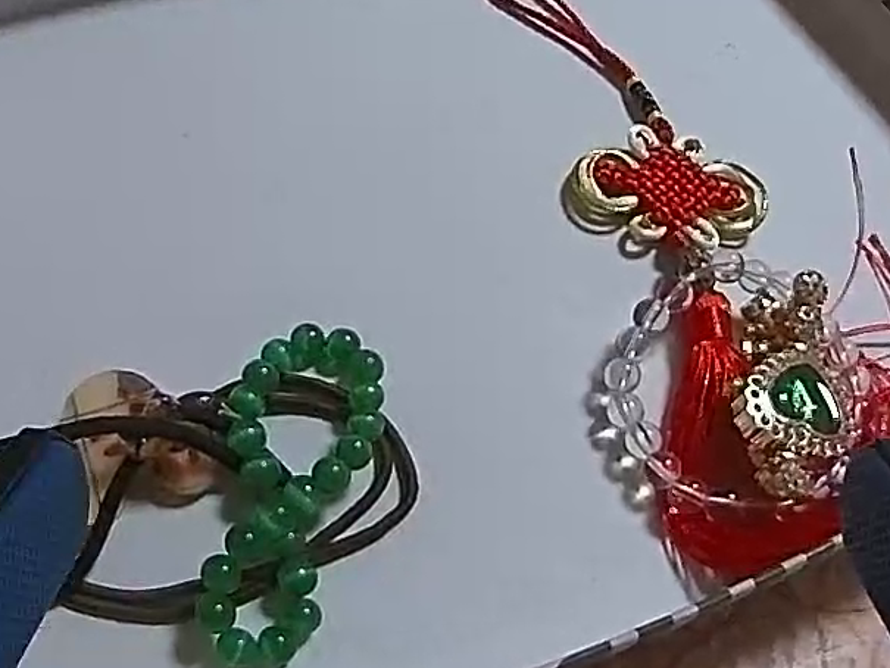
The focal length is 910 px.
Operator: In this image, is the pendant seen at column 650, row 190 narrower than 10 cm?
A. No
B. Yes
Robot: B. Yes
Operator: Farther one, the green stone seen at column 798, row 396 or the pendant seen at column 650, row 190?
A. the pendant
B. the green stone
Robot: A. the pendant
